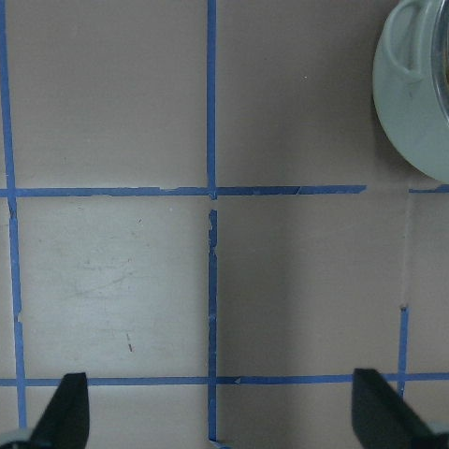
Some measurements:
(1) what sideways move puts the gripper in line with the pot near 414,112?
Solution: 0.217 metres right
(2) how far in front of the tool tip is the pot near 414,112, along the approach
Solution: 0.292 metres
